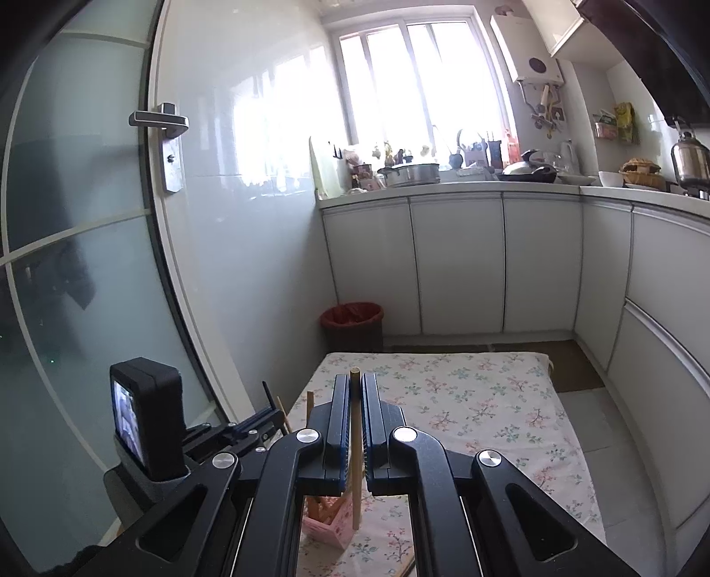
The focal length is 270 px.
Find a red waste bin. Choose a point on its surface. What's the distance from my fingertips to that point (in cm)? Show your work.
Where the fingertips would meet: at (358, 387), depth ≈ 12.9 cm
Red waste bin: at (351, 325), depth ≈ 102.8 cm
Forward = object depth - fingertip depth = 102.8 - 12.9 = 89.9 cm
Right of the fingertips ≈ -2.0 cm
Down from the fingertips ≈ 1.3 cm
Total distance = √(forward² + right² + down²) = √(89.9² + (-2.0)² + 1.3²) = 89.9 cm
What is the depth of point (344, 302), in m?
1.331
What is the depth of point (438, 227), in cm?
106.5
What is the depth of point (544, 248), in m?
0.954
